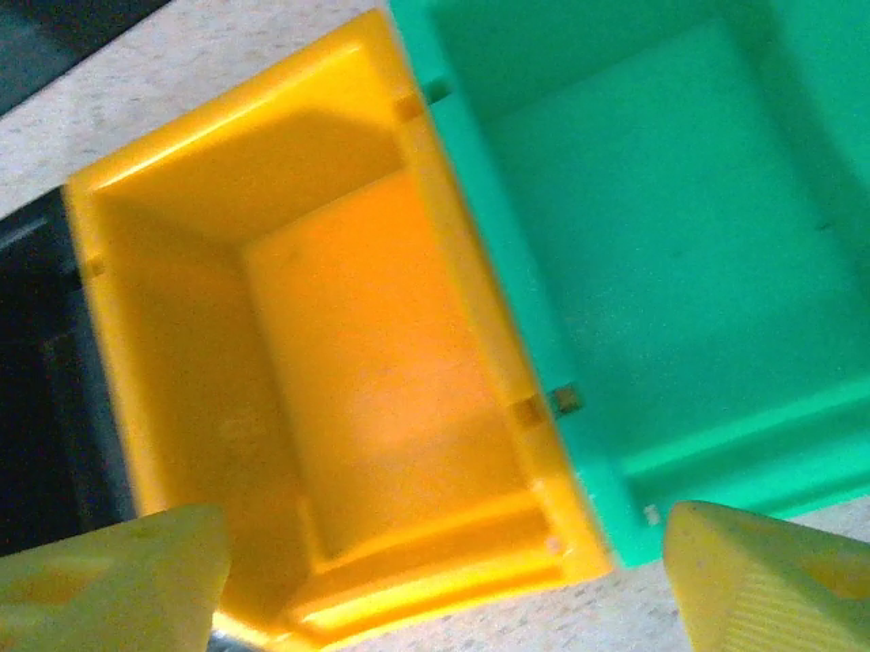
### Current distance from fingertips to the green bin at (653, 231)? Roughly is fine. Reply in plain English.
It measures 15 centimetres.

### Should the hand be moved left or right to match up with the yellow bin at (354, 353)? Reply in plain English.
Left!

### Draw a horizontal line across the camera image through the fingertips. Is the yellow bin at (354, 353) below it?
No.

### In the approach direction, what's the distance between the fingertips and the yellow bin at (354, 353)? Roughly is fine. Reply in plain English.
Approx. 13 centimetres.

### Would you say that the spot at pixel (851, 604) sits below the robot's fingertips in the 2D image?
Yes.

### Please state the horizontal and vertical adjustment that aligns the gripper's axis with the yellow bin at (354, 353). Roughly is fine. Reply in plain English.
Move 4 centimetres to the left and 4 centimetres down.

